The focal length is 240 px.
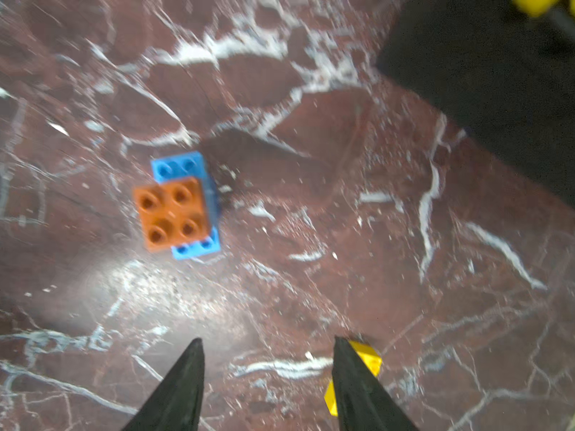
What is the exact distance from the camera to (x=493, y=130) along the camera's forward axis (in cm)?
23.1

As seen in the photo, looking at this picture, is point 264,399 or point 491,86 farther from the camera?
point 264,399

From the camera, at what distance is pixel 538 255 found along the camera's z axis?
29.6cm

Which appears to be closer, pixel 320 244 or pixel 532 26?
pixel 532 26

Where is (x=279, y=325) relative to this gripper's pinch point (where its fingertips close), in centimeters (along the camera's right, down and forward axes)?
(-0.2, 5.3, 14.8)

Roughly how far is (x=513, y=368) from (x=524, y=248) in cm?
13.4

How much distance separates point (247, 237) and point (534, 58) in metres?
0.213

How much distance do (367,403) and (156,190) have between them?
116 millimetres

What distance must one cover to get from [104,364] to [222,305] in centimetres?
12.0

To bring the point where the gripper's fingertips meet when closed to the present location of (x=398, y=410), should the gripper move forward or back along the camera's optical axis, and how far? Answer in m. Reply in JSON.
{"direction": "back", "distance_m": 0.030}

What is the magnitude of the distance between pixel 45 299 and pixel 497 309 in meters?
0.460

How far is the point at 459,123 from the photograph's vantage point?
0.250 meters

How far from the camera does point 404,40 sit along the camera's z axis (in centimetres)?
18.4

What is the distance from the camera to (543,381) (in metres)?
0.320

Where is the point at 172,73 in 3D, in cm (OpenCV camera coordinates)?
(-9.9, -11.3, 19.7)

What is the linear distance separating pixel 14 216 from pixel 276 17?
0.274m

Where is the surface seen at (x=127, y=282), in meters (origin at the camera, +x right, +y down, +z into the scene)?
(-0.147, 0.057, 0.210)

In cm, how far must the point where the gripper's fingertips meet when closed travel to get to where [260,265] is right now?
13.9

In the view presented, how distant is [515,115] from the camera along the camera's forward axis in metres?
0.200

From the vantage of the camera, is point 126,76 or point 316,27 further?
point 316,27

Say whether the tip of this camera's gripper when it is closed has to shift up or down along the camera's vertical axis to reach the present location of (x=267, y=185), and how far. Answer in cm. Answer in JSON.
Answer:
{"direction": "up", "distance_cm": 7.6}

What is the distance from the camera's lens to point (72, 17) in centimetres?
17.8

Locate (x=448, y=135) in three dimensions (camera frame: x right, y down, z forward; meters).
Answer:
(0.160, -0.075, 0.256)

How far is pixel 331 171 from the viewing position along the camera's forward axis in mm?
236

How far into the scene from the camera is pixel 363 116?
23.6cm
